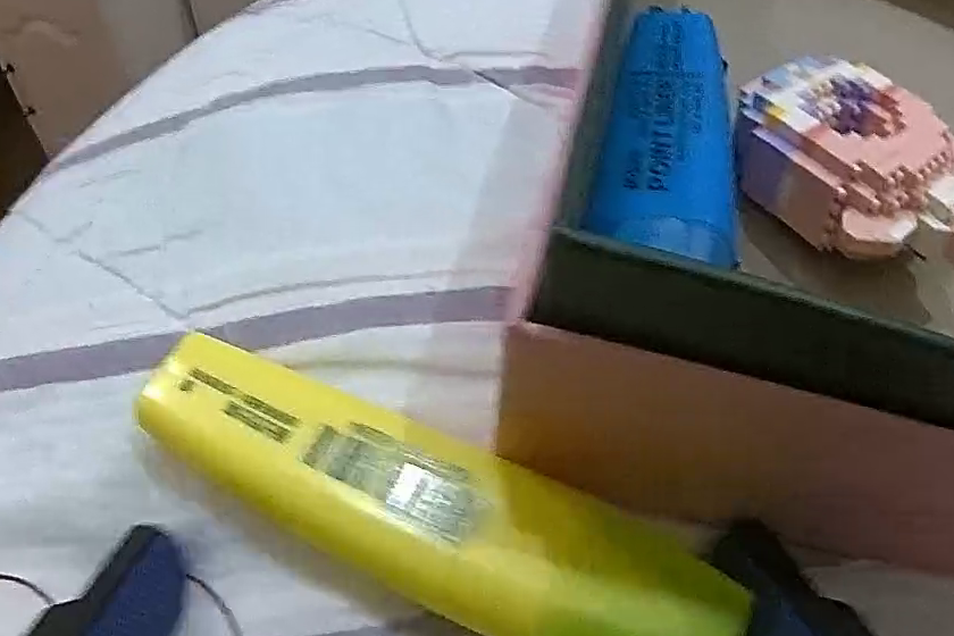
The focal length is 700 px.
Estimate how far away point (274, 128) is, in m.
0.159
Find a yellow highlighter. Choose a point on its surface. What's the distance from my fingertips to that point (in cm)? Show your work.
Where the fingertips would meet: at (440, 520), depth ≈ 13.1 cm
Yellow highlighter: at (537, 566), depth ≈ 9.3 cm
Forward = object depth - fingertip depth = 9.3 - 13.1 = -3.8 cm
Right of the fingertips ≈ 1.4 cm
Down from the fingertips ≈ -0.3 cm
Distance = √(forward² + right² + down²) = √((-3.8)² + 1.4² + (-0.3)²) = 4.1 cm
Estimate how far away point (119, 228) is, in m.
0.143
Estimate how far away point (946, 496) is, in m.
0.079
